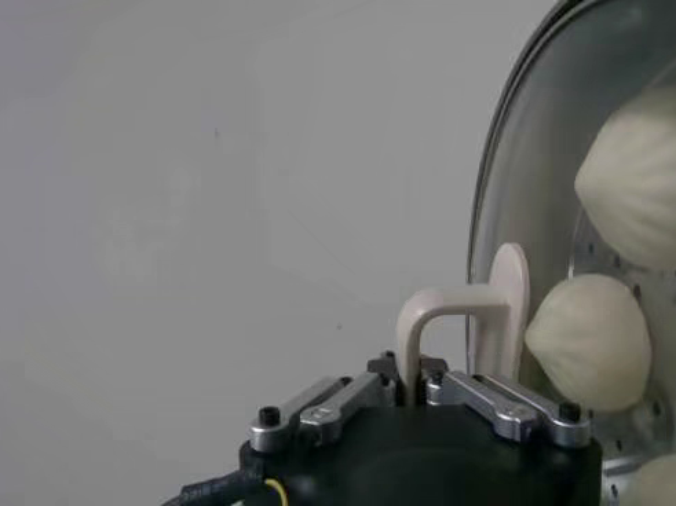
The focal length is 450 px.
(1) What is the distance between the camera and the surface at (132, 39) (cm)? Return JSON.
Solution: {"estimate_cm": 51.2}
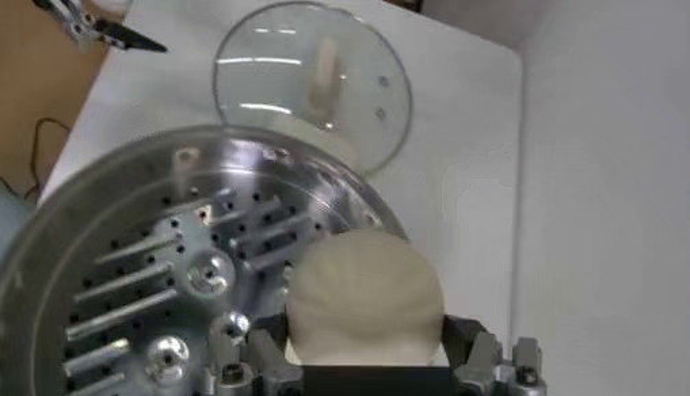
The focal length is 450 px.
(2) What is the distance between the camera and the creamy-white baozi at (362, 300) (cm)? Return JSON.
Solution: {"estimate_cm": 21.6}
